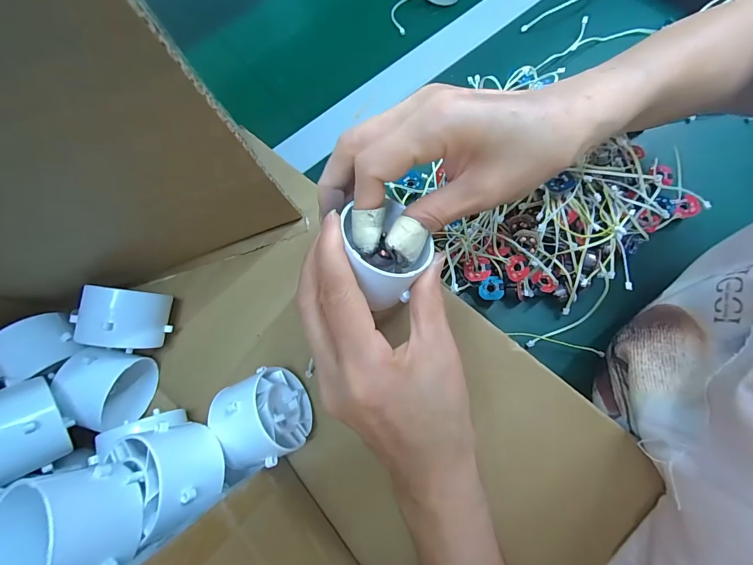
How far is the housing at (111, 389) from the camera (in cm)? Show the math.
Opposite edges: (50, 387), (157, 387)
Physical size ~ 7.0 cm
Size in pixels = 157 - 50 = 107 px
Focal length ~ 360 px
Distance from the camera = focal length * physical size / size in pixels = 360 * 7.0 / 107 = 23.6 cm
